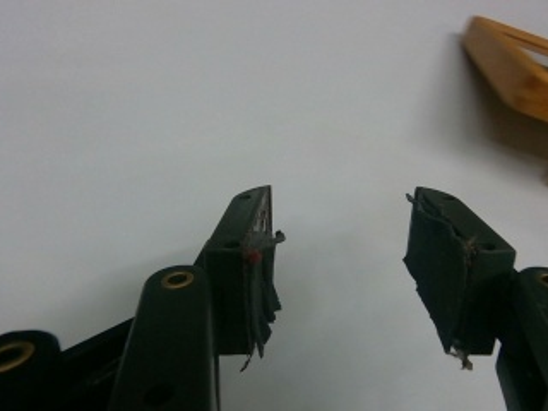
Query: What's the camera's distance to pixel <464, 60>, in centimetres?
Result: 29.2 centimetres
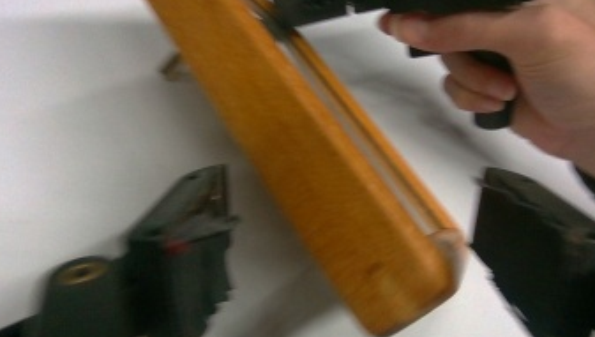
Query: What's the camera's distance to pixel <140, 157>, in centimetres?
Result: 16.6 centimetres
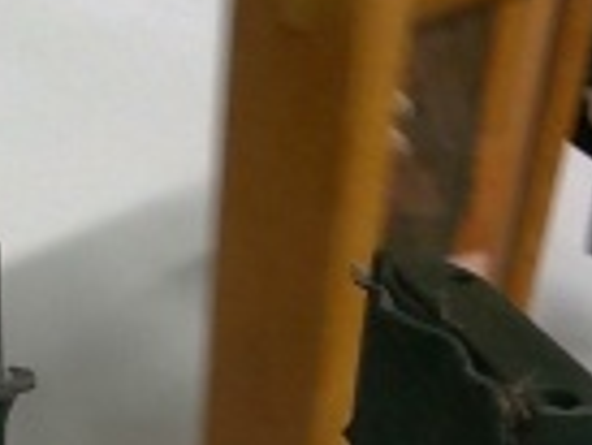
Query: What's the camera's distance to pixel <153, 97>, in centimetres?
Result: 40.4 centimetres
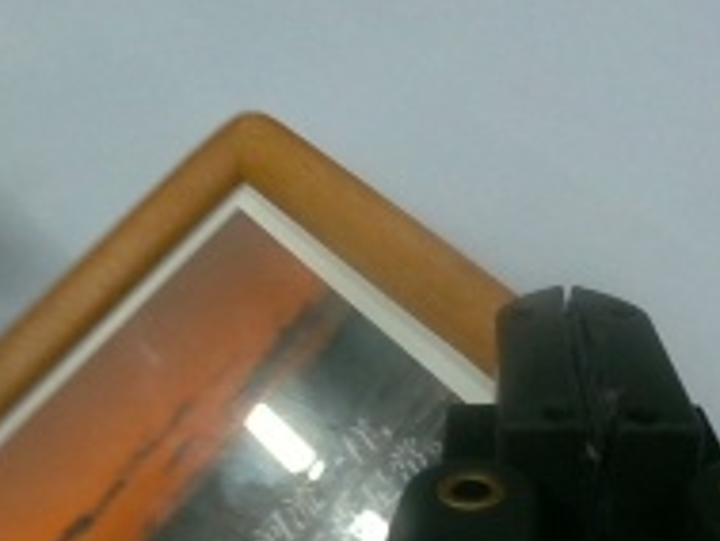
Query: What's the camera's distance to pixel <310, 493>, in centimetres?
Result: 14.0 centimetres
